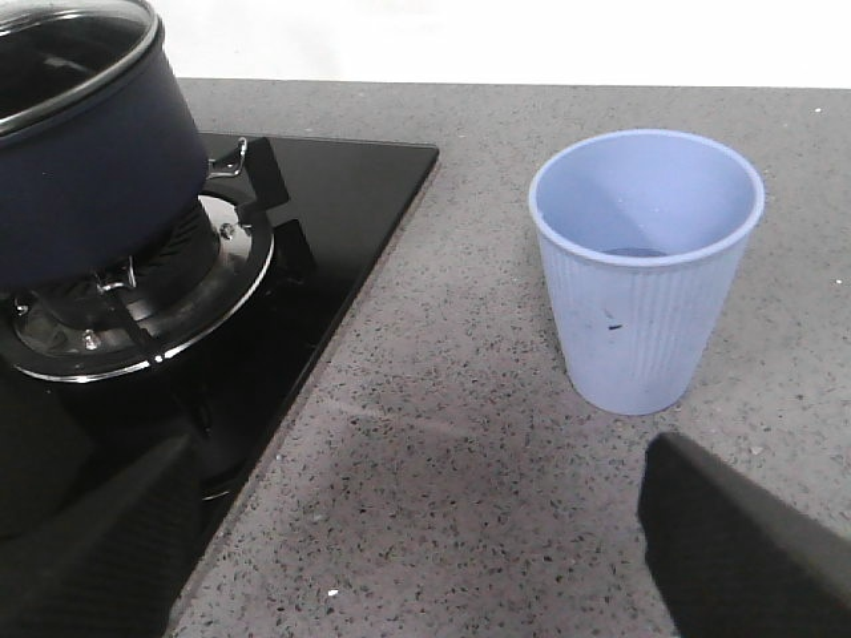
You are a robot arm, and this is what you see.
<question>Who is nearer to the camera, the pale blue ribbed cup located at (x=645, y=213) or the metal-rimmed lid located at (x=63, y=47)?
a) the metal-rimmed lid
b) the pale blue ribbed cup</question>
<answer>b</answer>
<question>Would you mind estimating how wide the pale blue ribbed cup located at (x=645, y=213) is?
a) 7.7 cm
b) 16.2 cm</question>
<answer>a</answer>
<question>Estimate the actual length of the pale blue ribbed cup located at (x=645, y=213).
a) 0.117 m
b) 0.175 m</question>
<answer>a</answer>
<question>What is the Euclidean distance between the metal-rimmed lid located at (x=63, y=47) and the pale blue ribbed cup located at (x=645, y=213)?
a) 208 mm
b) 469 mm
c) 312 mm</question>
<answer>c</answer>
